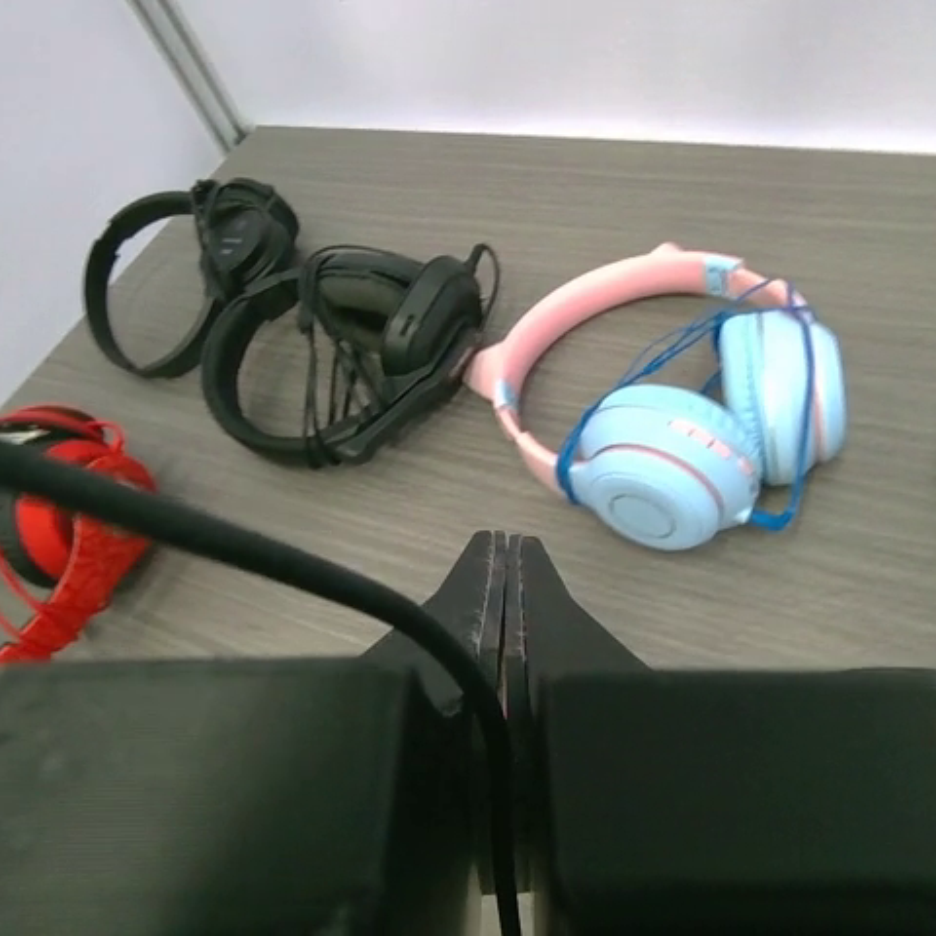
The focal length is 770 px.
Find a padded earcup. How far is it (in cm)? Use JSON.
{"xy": [32, 527], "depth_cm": 41.5}
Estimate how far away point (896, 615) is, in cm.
35.2
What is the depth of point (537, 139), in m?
0.64
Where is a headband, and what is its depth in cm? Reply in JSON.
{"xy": [671, 272], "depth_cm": 47.8}
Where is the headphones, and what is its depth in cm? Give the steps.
Position in the image: (242, 223)
Endpoints: (100, 348), (258, 183)
Size in the image = √((258 - 100)² + (348 - 183)²) = 228 px
Actual size ≈ 17.6 cm
Distance from the camera = focal length × actual size / size in the image = 770 × 17.6 / 228 = 59.4 cm
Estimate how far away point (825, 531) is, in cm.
38.3
